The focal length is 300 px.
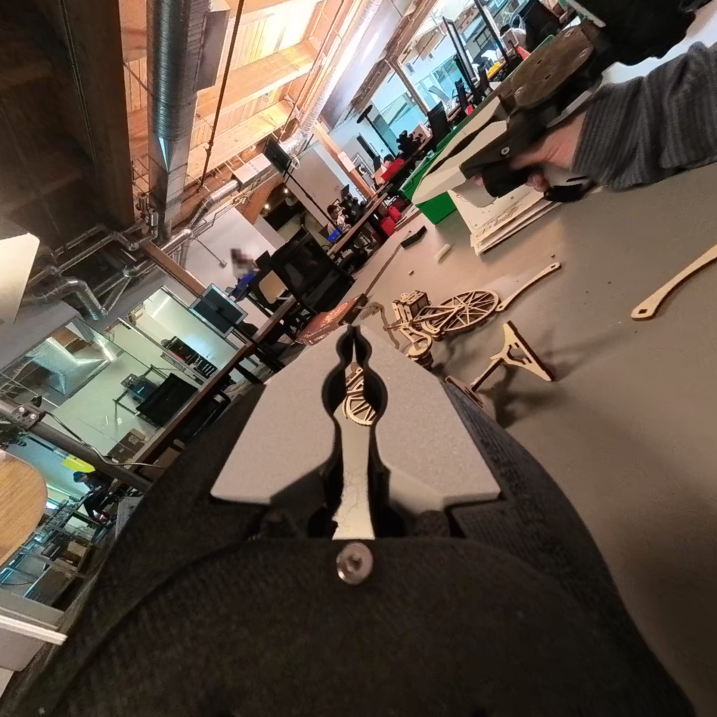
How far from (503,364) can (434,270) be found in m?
0.27

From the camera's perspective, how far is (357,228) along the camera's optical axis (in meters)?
3.17

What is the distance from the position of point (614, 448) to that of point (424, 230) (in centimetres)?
62.4

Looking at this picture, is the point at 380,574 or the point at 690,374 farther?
the point at 690,374

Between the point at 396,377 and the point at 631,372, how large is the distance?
0.405 ft

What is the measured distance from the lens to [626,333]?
0.16m

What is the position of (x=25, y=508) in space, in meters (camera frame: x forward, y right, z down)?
(0.268, -0.296, 0.134)

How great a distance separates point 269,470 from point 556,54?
0.33 m

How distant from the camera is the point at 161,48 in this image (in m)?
2.41

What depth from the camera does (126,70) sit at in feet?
9.65

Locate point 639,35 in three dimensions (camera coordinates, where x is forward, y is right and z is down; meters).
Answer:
(0.187, 0.174, -0.201)

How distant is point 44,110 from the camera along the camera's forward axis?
284.9cm

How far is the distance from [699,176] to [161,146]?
438.7 cm

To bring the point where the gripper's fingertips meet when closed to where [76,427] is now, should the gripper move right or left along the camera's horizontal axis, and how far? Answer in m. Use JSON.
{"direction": "left", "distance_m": 4.575}

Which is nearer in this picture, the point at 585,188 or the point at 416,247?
the point at 585,188

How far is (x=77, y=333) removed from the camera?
184.57 inches

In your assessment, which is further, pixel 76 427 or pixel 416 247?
pixel 76 427

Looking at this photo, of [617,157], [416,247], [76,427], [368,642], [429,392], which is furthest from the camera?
[76,427]

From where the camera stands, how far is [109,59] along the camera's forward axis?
2391 mm

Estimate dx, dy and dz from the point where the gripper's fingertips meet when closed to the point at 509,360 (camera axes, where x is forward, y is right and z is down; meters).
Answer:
(0.040, 0.097, 0.017)

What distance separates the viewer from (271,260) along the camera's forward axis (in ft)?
6.92

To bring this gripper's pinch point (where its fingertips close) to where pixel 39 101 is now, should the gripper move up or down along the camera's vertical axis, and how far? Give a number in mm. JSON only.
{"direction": "up", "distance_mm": 2335}

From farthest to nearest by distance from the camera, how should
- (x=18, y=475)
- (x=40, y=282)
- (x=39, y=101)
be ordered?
(x=40, y=282) → (x=39, y=101) → (x=18, y=475)

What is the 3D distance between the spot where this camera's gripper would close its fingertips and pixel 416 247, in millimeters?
532

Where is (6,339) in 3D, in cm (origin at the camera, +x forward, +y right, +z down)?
(352.2, -412.6, -22.1)

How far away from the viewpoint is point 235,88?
14.296ft
